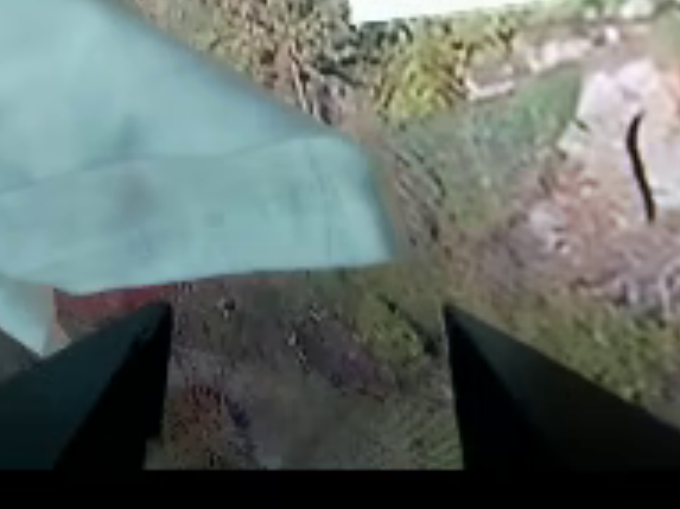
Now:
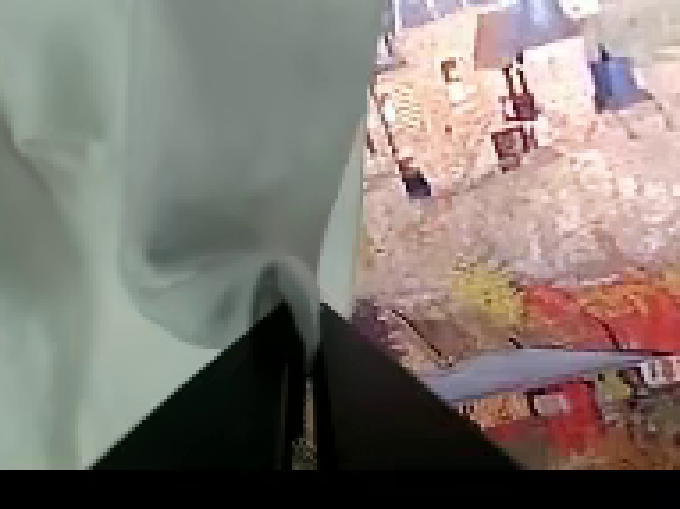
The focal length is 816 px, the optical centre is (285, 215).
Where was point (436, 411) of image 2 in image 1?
on the gripper
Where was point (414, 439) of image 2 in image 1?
on the gripper
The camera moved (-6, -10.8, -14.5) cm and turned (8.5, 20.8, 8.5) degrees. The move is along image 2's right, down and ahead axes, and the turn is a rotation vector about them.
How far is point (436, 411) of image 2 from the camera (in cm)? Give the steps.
Same point in image 1: it moves with the camera, so can't triangulate
Depth ≈ 13.5 cm
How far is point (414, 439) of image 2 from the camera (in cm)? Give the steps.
Same point in image 1: it moves with the camera, so can't triangulate
Depth ≈ 12.7 cm
